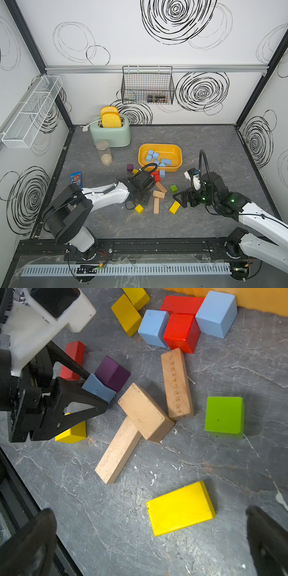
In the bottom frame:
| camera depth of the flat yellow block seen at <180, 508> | 7 inches. |
